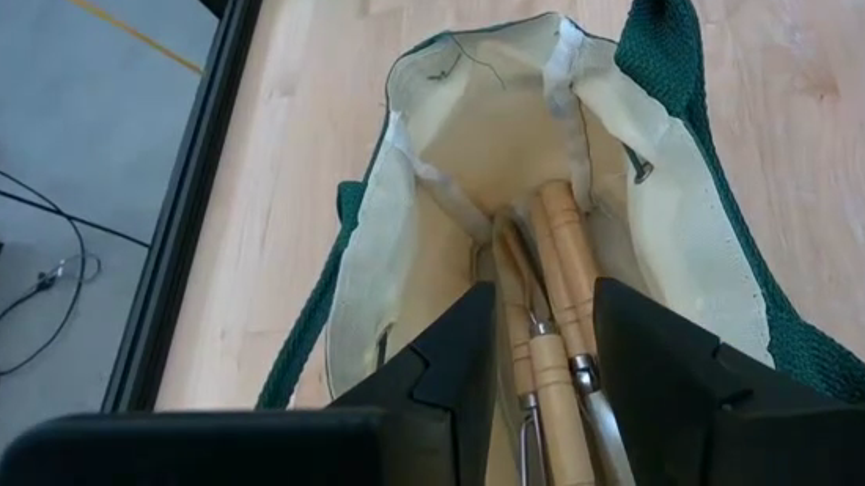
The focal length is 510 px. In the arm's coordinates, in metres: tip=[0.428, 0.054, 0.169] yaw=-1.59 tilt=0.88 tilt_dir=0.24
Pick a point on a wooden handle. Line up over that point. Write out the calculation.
Wooden handle: pixel (554, 384)
Spot straight below the gripper: (618, 399)
Error right in the image ~ -0.027 m
Error up in the image ~ 0.004 m
Image right, in the arm's axes = (cos(yaw), sin(yaw)) = (cos(-1.59), sin(-1.59)) = (-0.019, -1.000)
Image up, in the arm's axes = (-sin(yaw), cos(yaw)) = (1.000, -0.019)
Move = error right * image right + error up * image up = -0.027 * (-0.019, -1.000) + 0.004 * (1.000, -0.019) = (0.005, 0.027) m
New position = tip + move = (0.428, 0.054) + (0.005, 0.027) = (0.433, 0.081) m
Length of the move = sqrt(0.005**2 + 0.027**2) = 0.027 m
Lined up before moving (within 0.02 m)? 0.027 >= 0.02, so no
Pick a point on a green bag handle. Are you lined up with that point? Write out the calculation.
Green bag handle: pixel (658, 54)
Spot straight below the gripper: (618, 399)
Error right in the image ~ 0.035 m
Error up in the image ~ 0.083 m
Image right, in the arm's axes = (cos(yaw), sin(yaw)) = (cos(-1.59), sin(-1.59)) = (-0.019, -1.000)
Image up, in the arm's axes = (-sin(yaw), cos(yaw)) = (1.000, -0.019)
Move = error right * image right + error up * image up = 0.035 * (-0.019, -1.000) + 0.083 * (1.000, -0.019) = (0.082, -0.037) m
New position = tip + move = (0.428, 0.054) + (0.082, -0.037) = (0.510, 0.017) m
Length of the move = sqrt(0.082**2 + (-0.037)**2) = 0.090 m
Lined up (within 0.02 m)? 0.090 >= 0.02, so no
